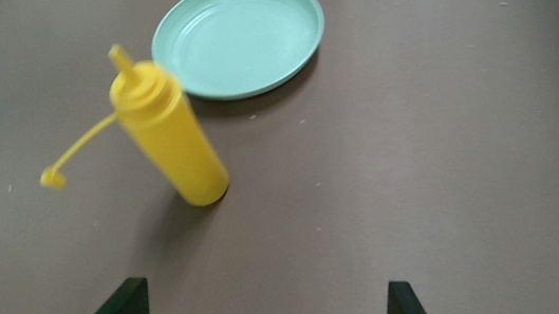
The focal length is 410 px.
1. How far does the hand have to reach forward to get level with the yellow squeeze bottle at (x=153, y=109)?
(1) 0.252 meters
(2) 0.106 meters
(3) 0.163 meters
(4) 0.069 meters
2
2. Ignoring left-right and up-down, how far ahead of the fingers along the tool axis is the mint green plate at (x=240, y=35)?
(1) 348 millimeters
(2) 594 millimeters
1
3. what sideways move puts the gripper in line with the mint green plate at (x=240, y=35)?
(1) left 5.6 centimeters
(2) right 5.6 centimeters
1
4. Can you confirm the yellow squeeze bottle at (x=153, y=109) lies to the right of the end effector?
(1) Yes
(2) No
2
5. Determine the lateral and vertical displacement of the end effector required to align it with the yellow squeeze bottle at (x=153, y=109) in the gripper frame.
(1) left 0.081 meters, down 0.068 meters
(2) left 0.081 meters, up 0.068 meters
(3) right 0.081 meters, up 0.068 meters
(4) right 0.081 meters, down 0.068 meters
2
